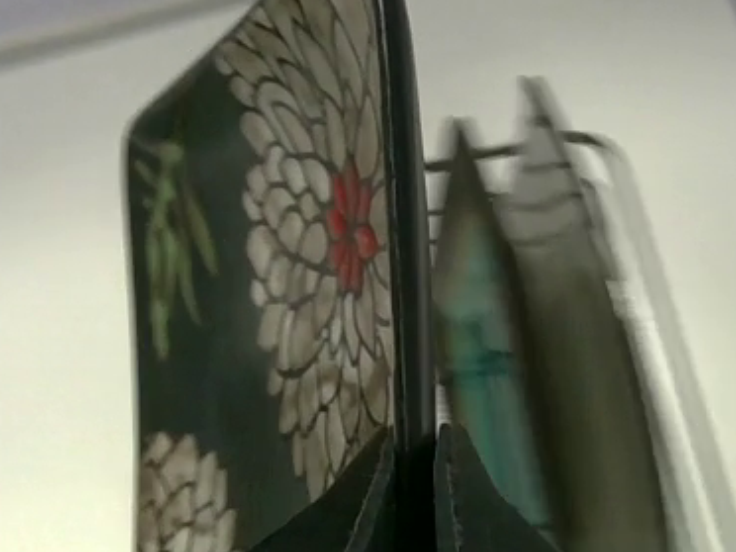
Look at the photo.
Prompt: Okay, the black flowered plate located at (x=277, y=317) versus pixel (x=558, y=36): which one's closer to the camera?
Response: The black flowered plate located at (x=277, y=317)

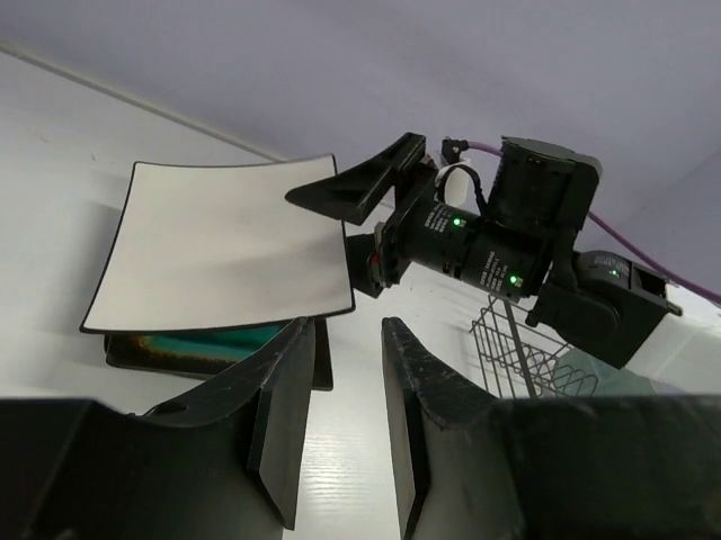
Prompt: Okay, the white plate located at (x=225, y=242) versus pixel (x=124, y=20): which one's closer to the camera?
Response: The white plate located at (x=225, y=242)

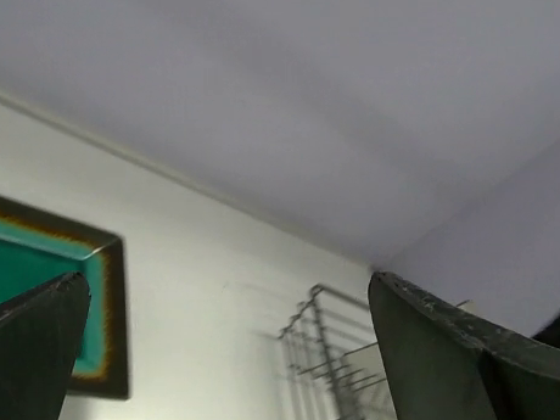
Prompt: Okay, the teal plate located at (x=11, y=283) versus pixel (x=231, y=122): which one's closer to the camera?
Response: The teal plate located at (x=11, y=283)

